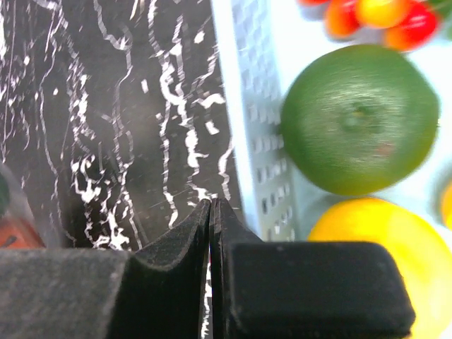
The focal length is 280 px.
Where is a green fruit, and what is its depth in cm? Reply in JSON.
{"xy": [360, 116], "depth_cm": 12.1}
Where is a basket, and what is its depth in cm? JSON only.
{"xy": [244, 106], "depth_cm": 11.7}
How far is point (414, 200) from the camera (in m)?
0.17
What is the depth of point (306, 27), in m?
0.18
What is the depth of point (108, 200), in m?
0.26
